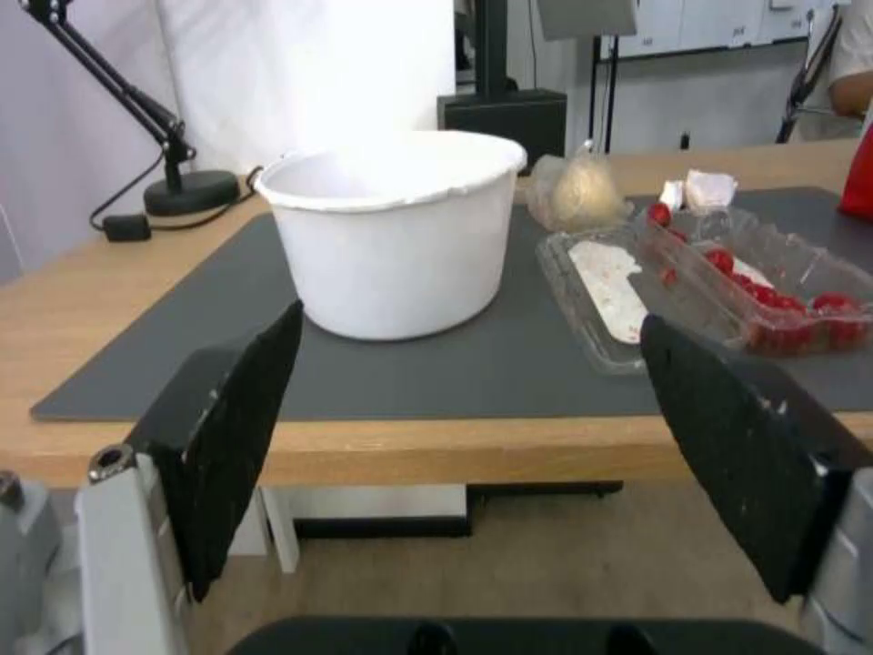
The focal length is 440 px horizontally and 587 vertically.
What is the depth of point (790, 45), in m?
2.556
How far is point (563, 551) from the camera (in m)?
1.159
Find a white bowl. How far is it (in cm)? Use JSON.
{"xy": [392, 221], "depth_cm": 29.7}
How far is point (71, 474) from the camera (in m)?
0.276
